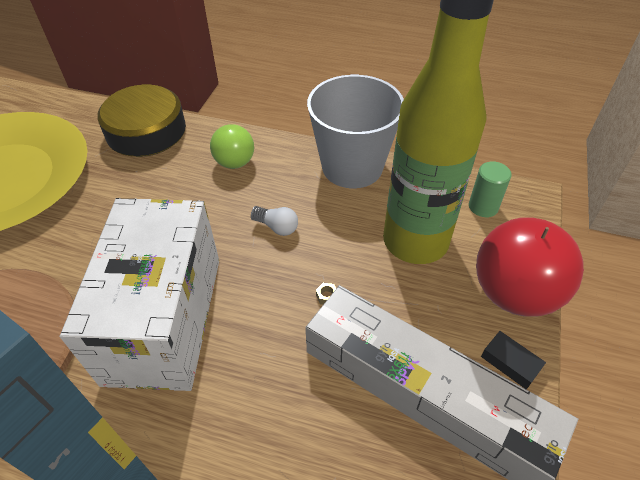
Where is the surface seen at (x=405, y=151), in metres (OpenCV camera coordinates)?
(0.061, -0.063, 0.376)

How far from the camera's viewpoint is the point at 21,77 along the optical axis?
1.957 metres

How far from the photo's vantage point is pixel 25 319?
0.409 meters

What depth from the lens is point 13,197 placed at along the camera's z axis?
506mm

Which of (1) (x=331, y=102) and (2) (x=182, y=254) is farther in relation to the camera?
(1) (x=331, y=102)

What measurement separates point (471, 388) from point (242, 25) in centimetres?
213.0

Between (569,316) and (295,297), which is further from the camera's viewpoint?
(569,316)

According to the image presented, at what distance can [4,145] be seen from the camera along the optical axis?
554 mm

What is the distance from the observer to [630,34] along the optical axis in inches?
83.40

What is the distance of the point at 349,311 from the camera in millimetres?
381

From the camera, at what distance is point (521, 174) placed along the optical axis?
1.612 meters

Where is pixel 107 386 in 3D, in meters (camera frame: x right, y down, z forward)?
(-0.156, 0.107, 0.386)

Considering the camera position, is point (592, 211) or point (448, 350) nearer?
point (448, 350)

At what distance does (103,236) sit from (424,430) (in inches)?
10.47

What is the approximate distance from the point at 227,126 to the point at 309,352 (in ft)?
0.784

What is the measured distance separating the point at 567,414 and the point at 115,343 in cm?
28.9

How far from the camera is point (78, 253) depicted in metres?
0.467
